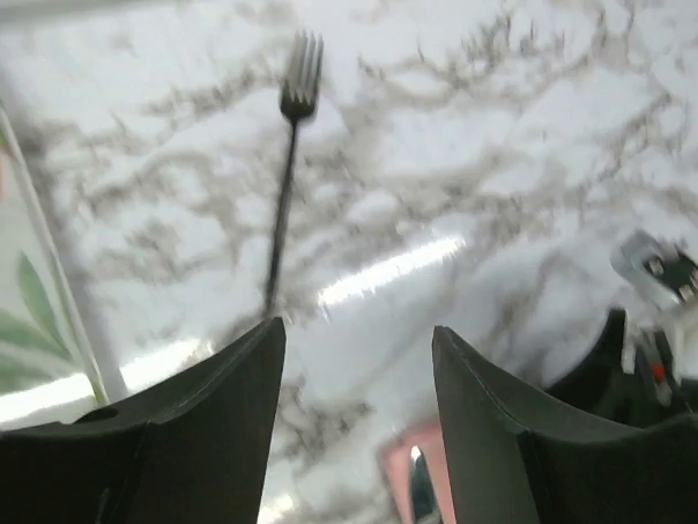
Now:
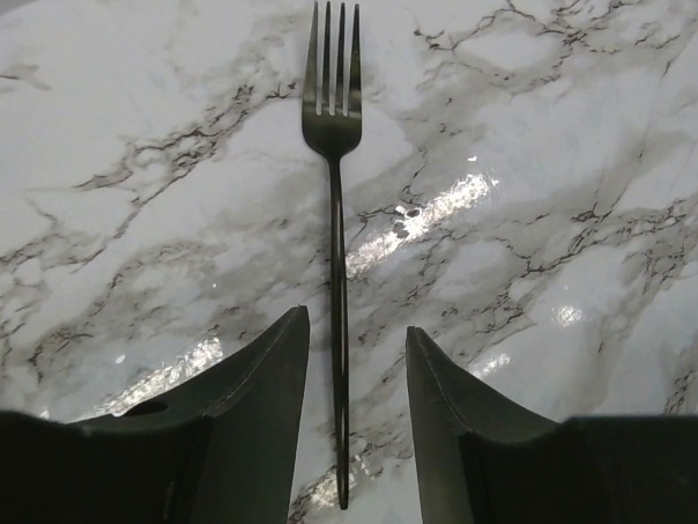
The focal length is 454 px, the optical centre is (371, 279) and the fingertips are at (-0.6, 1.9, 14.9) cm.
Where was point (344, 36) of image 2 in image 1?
[313, 58]
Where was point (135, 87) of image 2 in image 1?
[185, 62]
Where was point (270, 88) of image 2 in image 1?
[265, 79]
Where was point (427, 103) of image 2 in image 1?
[360, 104]
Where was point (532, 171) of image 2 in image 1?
[421, 157]
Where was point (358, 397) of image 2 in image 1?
[286, 270]
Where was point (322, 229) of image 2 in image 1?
[281, 165]
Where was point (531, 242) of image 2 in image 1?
[414, 200]
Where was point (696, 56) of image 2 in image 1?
[540, 110]
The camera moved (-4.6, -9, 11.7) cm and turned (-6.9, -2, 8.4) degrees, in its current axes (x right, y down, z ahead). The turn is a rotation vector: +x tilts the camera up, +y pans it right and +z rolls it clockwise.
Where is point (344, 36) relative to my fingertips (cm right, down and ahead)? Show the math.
In image 1: (313, 58)
Lens distortion: small
With the camera's turn undone = (313, 58) rotated by (6.9, 2, -8.4) degrees = (288, -2)
Shift in x = 288 − 344 = -56 px
Pixels from centre = 288 − 371 = -83 px
Depth = (focal length × move right − pixels from centre × move ahead) / shift = (454 × (-4.6) − (-83) × 11.7) / (-56) = (-2088.4 − (-971.1)) / (-56) = -1117.3 / (-56) = 20.0 cm
Right of the camera = (x − centre x) × depth / focal length = (344 − 371) × 20.0 / 454 = -1.2 cm
Down from the camera = (y − centre y) × depth / focal length = (36 − 279) × 20.0 / 454 = -10.7 cm
From the fingertips = (right, down, depth) − fingertips = (-1.2, -10.7, 20.0) − (-0.6, 1.9, 14.9) = (-0.6, -12.6, 5.1) cm
Between the fingers? no
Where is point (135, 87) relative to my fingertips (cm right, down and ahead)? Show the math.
In image 1: (185, 62)
Lens distortion: small
With the camera's turn undone = (185, 62) rotated by (6.9, 2, -8.4) degrees = (157, 25)
Shift in y = 25 − 87 = -62 px
Pixels from centre = 25 − 279 = -254 px
Depth = (focal length × move down − pixels from centre × move ahead) / shift = (454 × (-9) − (-254) × 11.7) / (-62) = (-4086 − (-2971.8)) / (-62) = -1114.2 / (-62) = 18.0 cm
Right of the camera ≈ -9.4 cm
Down from the camera ≈ -7.8 cm
From the fingertips = (right, down, depth) − fingertips = (-9.4, -7.8, 18.0) − (-0.6, 1.9, 14.9) = (-8.8, -9.7, 3.1) cm
Between the fingers? no
